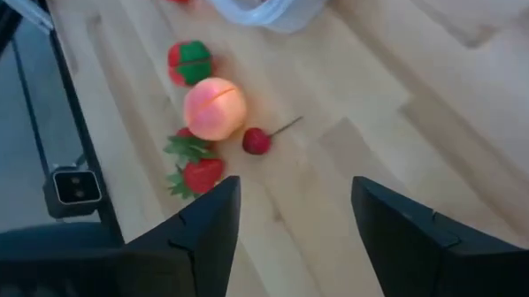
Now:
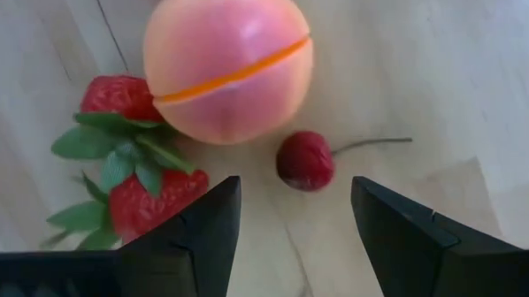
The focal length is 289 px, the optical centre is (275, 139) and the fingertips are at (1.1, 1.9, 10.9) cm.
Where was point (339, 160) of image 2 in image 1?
[277, 139]
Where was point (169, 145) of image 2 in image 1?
[202, 145]
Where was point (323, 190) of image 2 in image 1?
[267, 153]
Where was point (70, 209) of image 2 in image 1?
[172, 175]
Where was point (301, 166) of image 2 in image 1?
[251, 145]
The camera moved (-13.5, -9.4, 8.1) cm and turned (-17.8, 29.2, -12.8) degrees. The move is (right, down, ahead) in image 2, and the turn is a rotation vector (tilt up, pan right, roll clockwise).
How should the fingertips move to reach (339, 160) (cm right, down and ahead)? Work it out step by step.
Match in image 1: (277, 139)
Lens distortion: small
Corrected for the turn = (277, 139) rotated by (17.8, -29.2, 12.8) degrees = (123, 19)
Shift in x = 123 - 339 = -216 px
Pixels from centre = 123 - 275 = -152 px
Depth = (focal length × move right - pixels from centre × move ahead) / shift = (289 × (-13.5) - (-152) × 8.1) / (-216) = (-3901.5 - (-1231.2)) / (-216) = -2670.3 / (-216) = 12.4 cm
Right of the camera = (x - centre x) × depth / focal length = (339 - 275) × 12.4 / 289 = 2.7 cm
Down from the camera = (y - centre y) × depth / focal length = (160 - 139) × 12.4 / 289 = 0.9 cm
Offset = (right, down, depth) - fingertips = (2.7, 0.9, 12.4) - (1.1, 1.9, 10.9) = (1.6, -1.0, 1.5) cm
Between the fingers? no
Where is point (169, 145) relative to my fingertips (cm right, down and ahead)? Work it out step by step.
Match in image 1: (202, 145)
Lens distortion: small
Corrected for the turn = (202, 145) rotated by (17.8, -29.2, 12.8) degrees = (3, -8)
Shift in x = 3 - 169 = -166 px
Pixels from centre = 3 - 275 = -272 px
Depth = (focal length × move right - pixels from centre × move ahead) / shift = (289 × (-13.5) - (-272) × 8.1) / (-166) = (-3901.5 - (-2203.2)) / (-166) = -1698.3 / (-166) = 10.2 cm
Right of the camera = (x - centre x) × depth / focal length = (169 - 275) × 10.2 / 289 = -3.7 cm
Down from the camera = (y - centre y) × depth / focal length = (145 - 139) × 10.2 / 289 = 0.2 cm
Offset = (right, down, depth) - fingertips = (-3.7, 0.2, 10.2) - (1.1, 1.9, 10.9) = (-4.8, -1.7, -0.7) cm
Between the fingers? maybe
